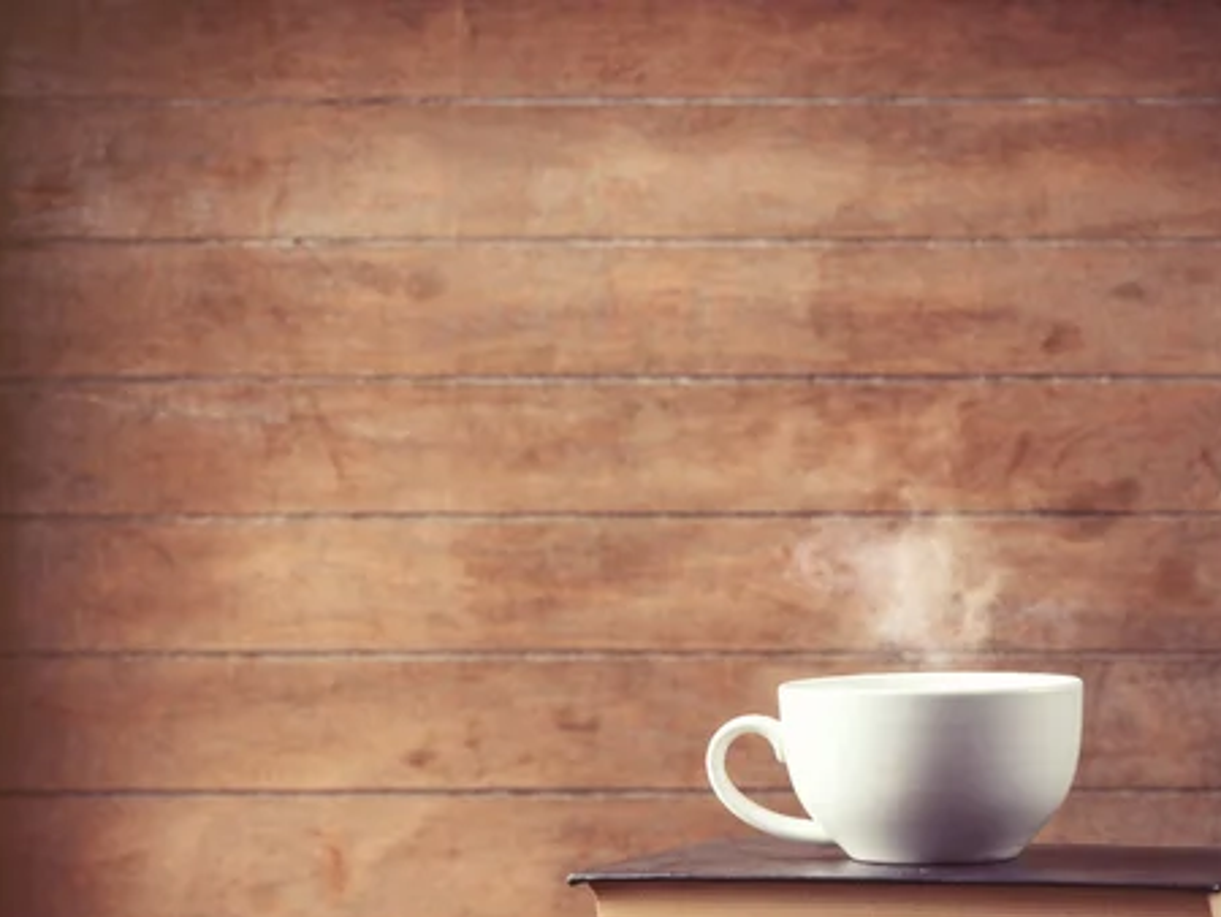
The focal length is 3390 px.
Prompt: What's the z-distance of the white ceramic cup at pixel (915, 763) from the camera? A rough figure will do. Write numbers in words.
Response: One thousand sixty-seven millimetres.

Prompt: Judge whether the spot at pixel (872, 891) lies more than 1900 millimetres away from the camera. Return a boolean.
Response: False

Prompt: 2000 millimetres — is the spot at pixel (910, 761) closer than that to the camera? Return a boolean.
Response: True

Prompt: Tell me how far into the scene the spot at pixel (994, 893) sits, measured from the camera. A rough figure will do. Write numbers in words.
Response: One thousand forty-seven millimetres.

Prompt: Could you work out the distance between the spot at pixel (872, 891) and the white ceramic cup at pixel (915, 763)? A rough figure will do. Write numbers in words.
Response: Forty-three millimetres.

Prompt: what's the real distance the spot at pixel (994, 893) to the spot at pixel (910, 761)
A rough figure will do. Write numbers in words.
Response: Fifty-one millimetres.

